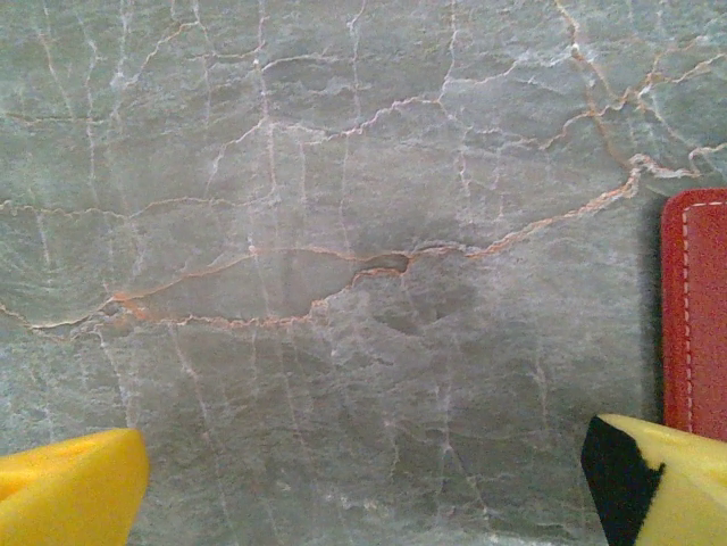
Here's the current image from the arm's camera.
<question>Follow the gripper's pointing line: does it get within 4.1cm of the red card holder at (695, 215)?</question>
<answer>No.</answer>
<question>Does the TCP fall short of the red card holder after 1cm along its heading?</question>
<answer>Yes.</answer>
